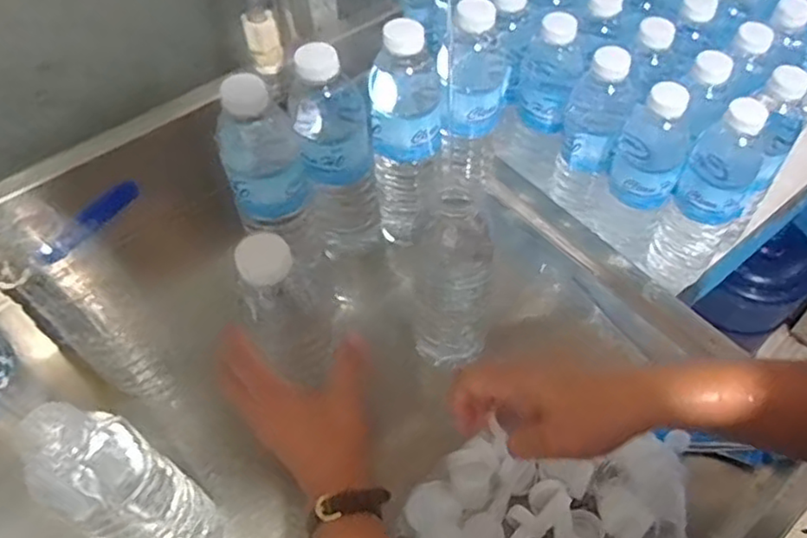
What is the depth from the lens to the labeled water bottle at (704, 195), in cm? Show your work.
Edge pixels: (755, 98), (667, 290)
Real size across the line of sight ≈ 19.7 cm
Size in pixels = √((755 − 667)² + (290 − 98)²) = 211 px
Focal length ≈ 660 px
Distance from the camera = focal length × real size / size in pixels = 660 × 19.7 / 211 = 61.6 cm
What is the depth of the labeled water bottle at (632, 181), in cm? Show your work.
Edge pixels: (680, 84), (612, 246)
Real size across the line of sight ≈ 16.2 cm
Size in pixels = √((680 − 612)² + (246 − 84)²) = 176 px
Distance from the camera = focal length × real size / size in pixels = 660 × 16.2 / 176 = 60.8 cm
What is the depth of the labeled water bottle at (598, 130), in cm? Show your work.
Edge pixels: (626, 49), (555, 200)
Real size across the line of sight ≈ 15.7 cm
Size in pixels = √((626 − 555)² + (200 − 49)²) = 167 px
Distance from the camera = focal length × real size / size in pixels = 660 × 15.7 / 167 = 62.0 cm
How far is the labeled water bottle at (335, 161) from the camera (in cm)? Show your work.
Edge pixels: (310, 42), (365, 252)
Real size across the line of sight ≈ 18.7 cm
Size in pixels = √((365 − 310)² + (252 − 42)²) = 217 px
Distance from the camera = focal length × real size / size in pixels = 660 × 18.7 / 217 = 56.9 cm
